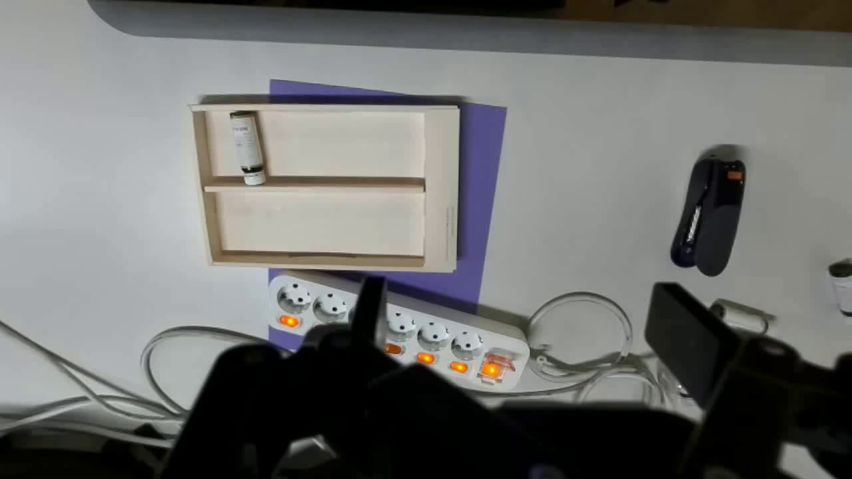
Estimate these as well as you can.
(1) If the image were flipped horizontally, which would be further left, the black stapler or the small bottle @ (246,143)?
Solution: the black stapler
(2) With x growing to the right, is centre_x minus the small bottle @ (246,143)'s x less than zero?
Solution: no
(3) If the robot collected items in top-down order as shown in the photo, which of the small bottle @ (246,143) or the black stapler would be collected earlier?
Solution: the small bottle
(4) If you rotated this photo by 180 degrees, would the black stapler be the higher of the two, compared with the small bottle @ (246,143)?
Solution: yes
(5) Which side of the image centre is crowded by the black stapler, right or left?
Solution: right
